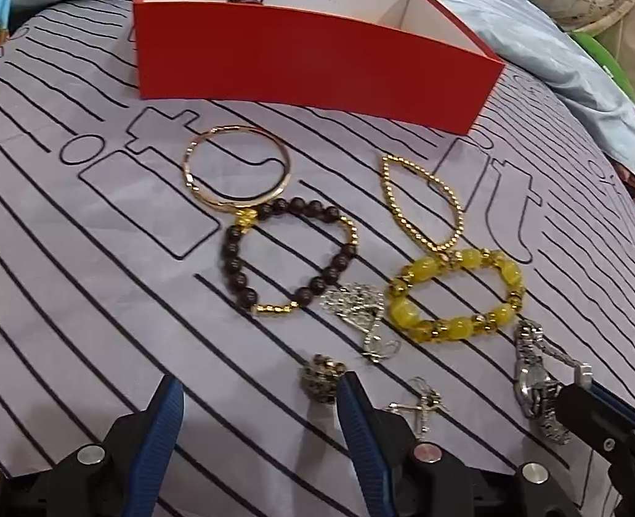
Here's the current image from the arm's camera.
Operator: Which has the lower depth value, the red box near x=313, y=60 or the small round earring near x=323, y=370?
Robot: the small round earring
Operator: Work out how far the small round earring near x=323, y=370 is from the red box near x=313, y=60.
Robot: 16.6cm
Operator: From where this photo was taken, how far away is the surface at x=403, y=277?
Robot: 16.6cm
